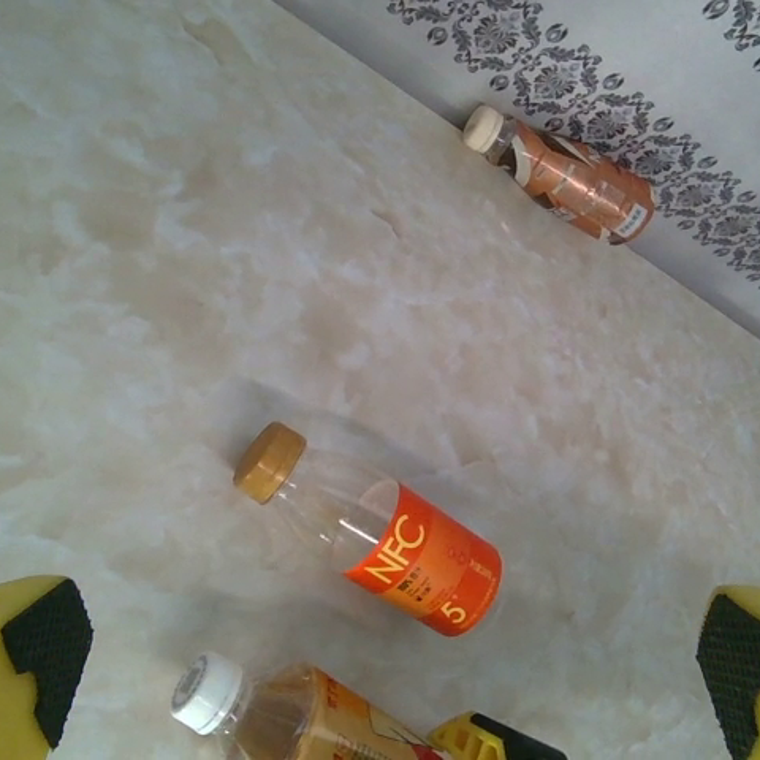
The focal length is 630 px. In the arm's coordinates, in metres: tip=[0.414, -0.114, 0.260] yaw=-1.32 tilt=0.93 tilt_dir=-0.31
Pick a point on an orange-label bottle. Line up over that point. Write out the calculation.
Orange-label bottle: at (431, 566)
Where the gripper would land: (81, 581)
Offset right in the image ≈ 0.154 m
Offset up in the image ≈ 0.009 m
Image right, in the arm's axes = (cos(yaw), sin(yaw)) = (cos(-1.32), sin(-1.32)) = (0.248, -0.969)
Image up, in the arm's axes = (-sin(yaw), cos(yaw)) = (0.969, 0.248)
Move = offset right * image right + offset up * image up = 0.154 * (0.248, -0.969) + 0.009 * (0.969, 0.248) = (0.047, -0.147) m
Goal = tip + move = (0.414, -0.114) + (0.047, -0.147) = (0.461, -0.261) m
Length of the move = sqrt(0.047^2 + (-0.147)^2) = 0.154 m
Lined up already (within 0.02 m)? 0.154 >= 0.02, so no
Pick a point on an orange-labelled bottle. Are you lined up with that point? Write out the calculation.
Orange-labelled bottle: at (363, 521)
Where the gripper would land: (81, 581)
Offset right in the image ≈ 0.120 m
Offset up in the image ≈ 0.031 m
Image right, in the arm's axes = (cos(yaw), sin(yaw)) = (cos(-1.32), sin(-1.32)) = (0.248, -0.969)
Image up, in the arm's axes = (-sin(yaw), cos(yaw)) = (0.969, 0.248)
Move = offset right * image right + offset up * image up = 0.120 * (0.248, -0.969) + 0.031 * (0.969, 0.248) = (0.060, -0.109) m
Goal = tip + move = (0.414, -0.114) + (0.060, -0.109) = (0.474, -0.223) m
Length of the move = sqrt(0.060^2 + (-0.109)^2) = 0.124 m
Lined up (within 0.02 m)? 0.124 >= 0.02, so no
